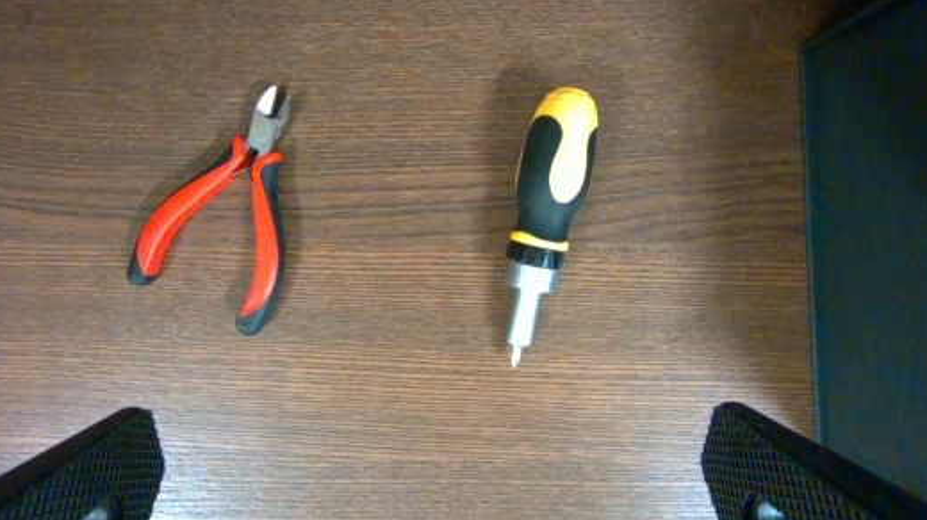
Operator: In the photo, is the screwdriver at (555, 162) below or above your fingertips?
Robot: In the photo, the screwdriver at (555, 162) is above the fingertips.
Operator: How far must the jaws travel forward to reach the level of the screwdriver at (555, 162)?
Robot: Approx. 14.9 centimeters.
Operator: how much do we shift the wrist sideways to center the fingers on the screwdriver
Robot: Roughly 4.8 centimeters to the right for the screwdriver.
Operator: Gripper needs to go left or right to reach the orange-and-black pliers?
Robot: Left, I think.
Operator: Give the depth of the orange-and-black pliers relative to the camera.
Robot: The camera is 25.9 centimeters from the orange-and-black pliers.
